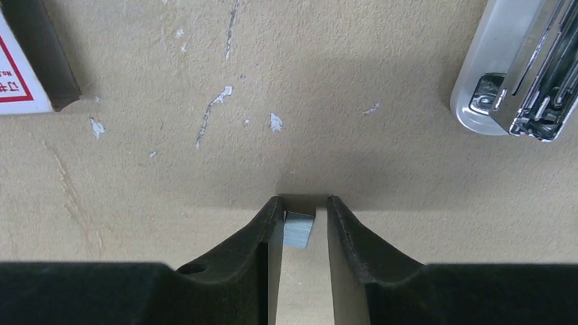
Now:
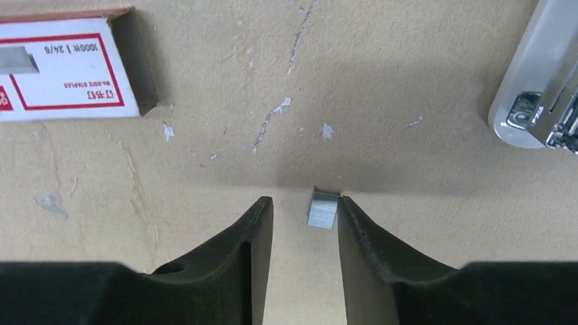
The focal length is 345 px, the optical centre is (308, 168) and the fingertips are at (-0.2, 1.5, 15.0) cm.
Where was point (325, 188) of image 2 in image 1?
[279, 185]
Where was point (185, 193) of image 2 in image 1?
[125, 195]
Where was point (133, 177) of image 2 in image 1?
[64, 180]
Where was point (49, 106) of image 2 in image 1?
out of view
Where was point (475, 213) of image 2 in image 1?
[441, 206]
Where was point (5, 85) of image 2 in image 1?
out of view
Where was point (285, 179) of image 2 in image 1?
[234, 176]
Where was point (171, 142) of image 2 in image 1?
[103, 140]
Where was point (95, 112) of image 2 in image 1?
out of view
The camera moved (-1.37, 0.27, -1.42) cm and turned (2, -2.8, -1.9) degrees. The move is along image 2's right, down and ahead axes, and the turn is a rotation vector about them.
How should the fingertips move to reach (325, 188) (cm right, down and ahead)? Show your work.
Same point in image 1: (279, 185)
Lens distortion: small
Without the rotation = (279, 185) rotated by (-2, 2.8, 1.9) degrees = (295, 196)
Disparity in x = 295 − 325 = -30 px
Pixels from centre = 295 − 308 = -13 px
Depth = (focal length × move right − pixels from centre × move ahead) / disparity = (345 × (-1.37) − (-13) × (-1.42)) / (-30) = (-472.65 − 18.46) / (-30) = -491.11 / (-30) = 16.4 cm
Right of the camera = (x − centre x) × depth / focal length = (325 − 308) × 16.4 / 345 = 0.8 cm
Down from the camera = (y − centre y) × depth / focal length = (188 − 168) × 16.4 / 345 = 1.0 cm
From the fingertips = (right, down, depth) − fingertips = (0.8, 1.0, 16.4) − (-0.2, 1.5, 15.0) = (1.0, -0.5, 1.4) cm
If I closed now, would that point be between the fingertips? maybe
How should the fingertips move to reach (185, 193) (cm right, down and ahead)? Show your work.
Same point in image 1: (125, 195)
Lens distortion: small
Without the rotation = (125, 195) rotated by (-2, 2.8, 1.9) degrees = (145, 201)
Disparity in x = 145 − 185 = -40 px
Pixels from centre = 145 − 308 = -163 px
Depth = (focal length × move right − pixels from centre × move ahead) / disparity = (345 × (-1.37) − (-163) × (-1.42)) / (-40) = (-472.65 − 231.46) / (-40) = -704.11 / (-40) = 17.6 cm
Right of the camera = (x − centre x) × depth / focal length = (185 − 308) × 17.6 / 345 = -6.3 cm
Down from the camera = (y − centre y) × depth / focal length = (193 − 168) × 17.6 / 345 = 1.3 cm
From the fingertips = (right, down, depth) − fingertips = (-6.3, 1.3, 17.6) − (-0.2, 1.5, 15.0) = (-6.1, -0.2, 2.6) cm
If I closed now, would that point be between the fingertips? no
